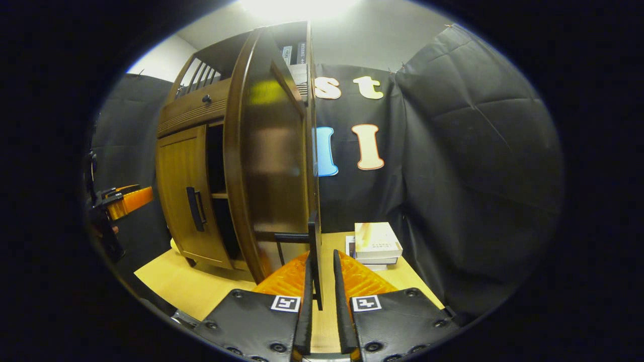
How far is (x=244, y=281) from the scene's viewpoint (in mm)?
429

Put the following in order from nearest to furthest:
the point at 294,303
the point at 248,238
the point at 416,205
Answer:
1. the point at 294,303
2. the point at 248,238
3. the point at 416,205

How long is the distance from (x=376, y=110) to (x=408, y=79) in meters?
0.389

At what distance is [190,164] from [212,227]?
8.45 inches

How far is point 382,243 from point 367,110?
3.105 ft

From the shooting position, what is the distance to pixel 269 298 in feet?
0.195

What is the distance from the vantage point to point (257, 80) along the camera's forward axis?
111mm

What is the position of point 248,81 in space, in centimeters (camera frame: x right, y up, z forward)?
(-6.2, 9.6, 9.6)

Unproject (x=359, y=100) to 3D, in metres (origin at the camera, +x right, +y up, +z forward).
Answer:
(0.259, 0.683, 0.982)

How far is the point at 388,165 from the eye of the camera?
3.339 ft

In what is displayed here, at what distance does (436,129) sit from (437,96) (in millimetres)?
218

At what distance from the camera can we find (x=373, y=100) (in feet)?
3.252

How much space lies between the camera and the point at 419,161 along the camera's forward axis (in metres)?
0.833

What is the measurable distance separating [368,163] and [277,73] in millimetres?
905

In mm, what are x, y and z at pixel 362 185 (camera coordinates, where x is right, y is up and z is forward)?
(253, -4, 1009)

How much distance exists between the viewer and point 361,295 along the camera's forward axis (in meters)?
0.068

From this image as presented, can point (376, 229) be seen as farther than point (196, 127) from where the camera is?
Yes

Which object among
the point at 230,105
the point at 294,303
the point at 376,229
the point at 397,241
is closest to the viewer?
the point at 294,303

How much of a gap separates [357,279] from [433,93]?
3.240ft

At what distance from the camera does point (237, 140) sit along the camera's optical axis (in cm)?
10.2

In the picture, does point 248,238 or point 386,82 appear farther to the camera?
point 386,82

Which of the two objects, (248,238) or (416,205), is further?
(416,205)

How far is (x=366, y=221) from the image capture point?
105.8 cm
